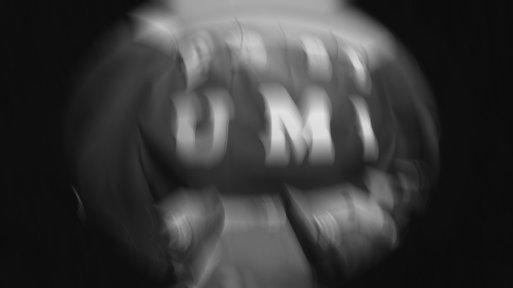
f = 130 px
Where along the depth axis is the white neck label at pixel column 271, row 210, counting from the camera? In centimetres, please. 58.3 centimetres
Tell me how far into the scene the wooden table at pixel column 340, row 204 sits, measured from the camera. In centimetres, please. 52.7 centimetres
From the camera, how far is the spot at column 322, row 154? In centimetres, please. 54.4 centimetres
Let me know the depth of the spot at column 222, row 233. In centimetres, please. 37.3 centimetres
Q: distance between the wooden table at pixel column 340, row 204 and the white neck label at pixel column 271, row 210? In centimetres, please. 39.5 centimetres
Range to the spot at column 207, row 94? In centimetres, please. 56.4 centimetres
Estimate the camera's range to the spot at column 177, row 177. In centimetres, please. 58.0 centimetres
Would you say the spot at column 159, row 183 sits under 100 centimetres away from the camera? yep
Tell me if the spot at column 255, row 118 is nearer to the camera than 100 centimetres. yep
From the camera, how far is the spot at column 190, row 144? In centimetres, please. 55.4 centimetres
